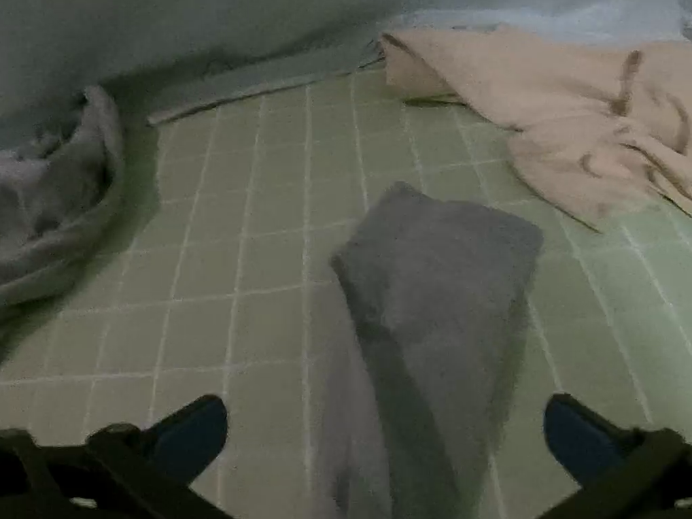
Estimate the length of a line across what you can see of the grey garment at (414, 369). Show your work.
Actual span ≈ 7.2 cm
Endpoints: (345, 353), (501, 389)
Span in the image = √((501 - 345)² + (389 - 353)²) = 160 px
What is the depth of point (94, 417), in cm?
21.0
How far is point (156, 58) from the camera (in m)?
0.37
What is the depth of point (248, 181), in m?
0.32
